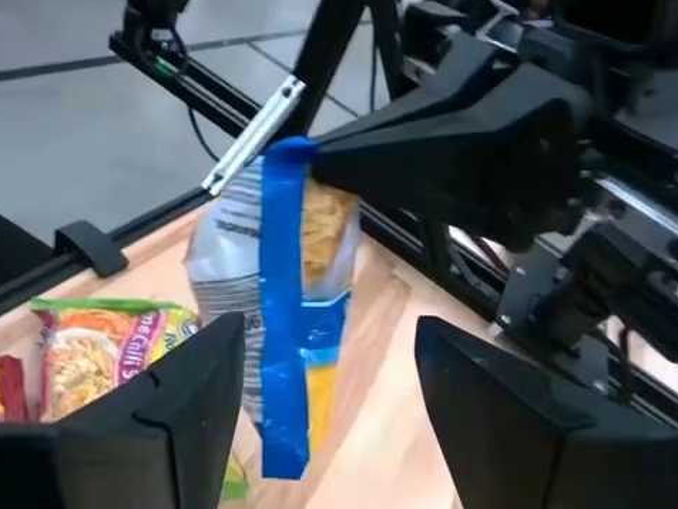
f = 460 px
[request] If this photo were rotated a full 360 degrees, would the ramen packet at pixel (278, 224) end up to the left or right of the red-and-yellow noodle packet at pixel (107, 337)?
[reply] right
[request] Suppose the ramen packet at pixel (278, 224) leans over sideways onto the red-and-yellow noodle packet at pixel (107, 337). Which side of the ramen packet at pixel (278, 224) should be propped, left or right, camera's view?
[reply] left
[request] To drag a selection box from the center of the red-and-yellow noodle packet at pixel (107, 337) to the center of the ramen packet at pixel (278, 224) in top-origin pixel coordinates, would the y displacement be negative or positive?
[reply] negative
[request] Rejecting the object shown higher in the frame, which of the red-and-yellow noodle packet at pixel (107, 337) or the ramen packet at pixel (278, 224) would be chosen?
[reply] the red-and-yellow noodle packet
